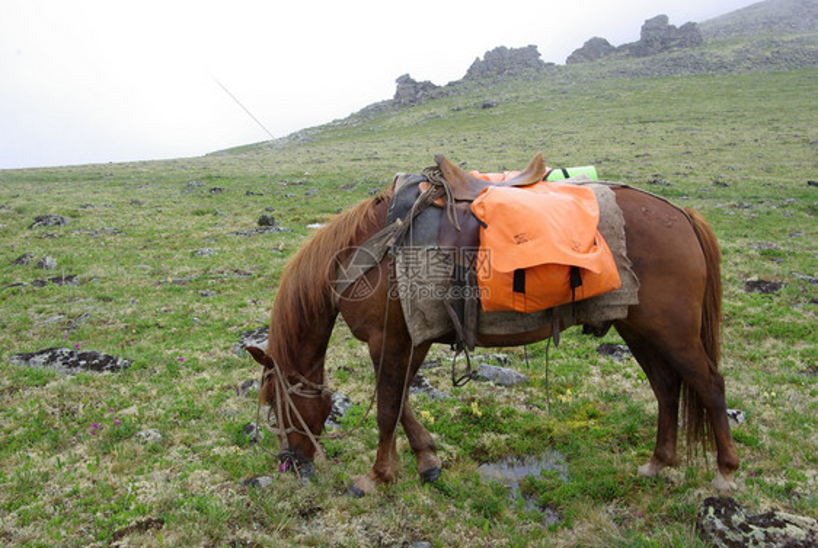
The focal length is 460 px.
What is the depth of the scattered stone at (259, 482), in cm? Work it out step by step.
Opposite edges: (242, 482), (271, 482)
Actual size ≈ 28.1 cm
Apparent size = 271 - 242 = 29 px
Distance = focal length × actual size / apparent size = 460 × 28.1 / 29 = 445.7 cm
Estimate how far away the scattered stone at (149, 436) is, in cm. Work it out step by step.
Opposite edges: (135, 436), (162, 436)
Actual size ≈ 30.1 cm
Apparent size = 162 - 135 = 27 px
Distance = focal length × actual size / apparent size = 460 × 30.1 / 27 = 512.8 cm
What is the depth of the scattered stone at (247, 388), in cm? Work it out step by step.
Opposite edges: (236, 391), (259, 385)
Actual size ≈ 33.0 cm
Apparent size = √((259 - 236)² + (391 - 385)²) = 24 px
Distance = focal length × actual size / apparent size = 460 × 33.0 / 24 = 632.5 cm
